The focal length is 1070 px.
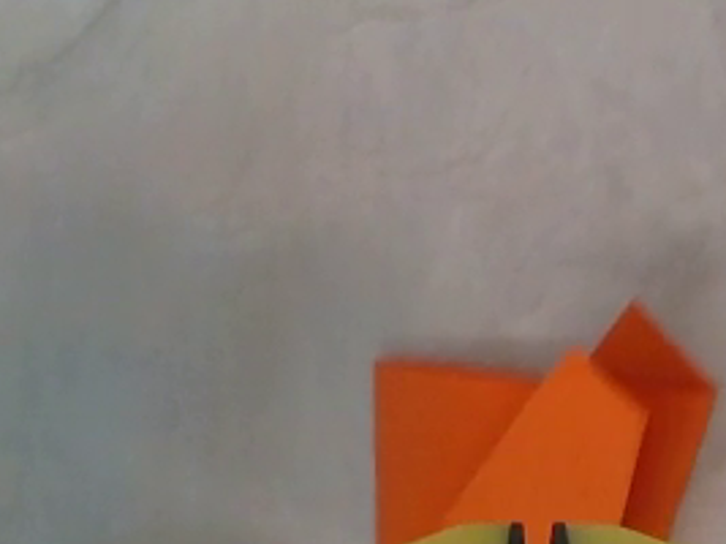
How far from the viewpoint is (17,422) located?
0.323m

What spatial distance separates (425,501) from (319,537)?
35 millimetres

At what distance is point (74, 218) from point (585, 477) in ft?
0.586

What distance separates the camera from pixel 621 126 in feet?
0.568

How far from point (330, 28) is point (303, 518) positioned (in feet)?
0.339

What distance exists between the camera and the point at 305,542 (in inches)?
9.24

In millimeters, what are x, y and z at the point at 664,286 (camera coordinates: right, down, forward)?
(49, 3, 168)

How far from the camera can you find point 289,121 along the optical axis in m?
0.234

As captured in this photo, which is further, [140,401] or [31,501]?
[31,501]

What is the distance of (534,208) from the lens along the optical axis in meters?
0.187

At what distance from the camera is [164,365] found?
0.889ft

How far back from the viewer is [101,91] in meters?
0.288

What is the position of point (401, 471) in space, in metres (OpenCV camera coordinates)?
(0.008, 0.038, 0.211)

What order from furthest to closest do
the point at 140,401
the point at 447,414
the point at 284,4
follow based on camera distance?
the point at 140,401 → the point at 284,4 → the point at 447,414

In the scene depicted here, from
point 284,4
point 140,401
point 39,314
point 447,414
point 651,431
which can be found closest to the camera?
point 651,431

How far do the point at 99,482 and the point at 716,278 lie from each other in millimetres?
186

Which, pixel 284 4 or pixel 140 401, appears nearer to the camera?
pixel 284 4

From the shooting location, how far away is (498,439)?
0.627ft

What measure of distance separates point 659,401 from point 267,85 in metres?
0.117

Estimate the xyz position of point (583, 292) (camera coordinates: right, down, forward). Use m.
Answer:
(0.038, 0.003, 0.180)

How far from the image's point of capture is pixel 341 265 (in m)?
0.224

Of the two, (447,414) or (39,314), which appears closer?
(447,414)

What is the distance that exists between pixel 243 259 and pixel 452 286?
63 millimetres
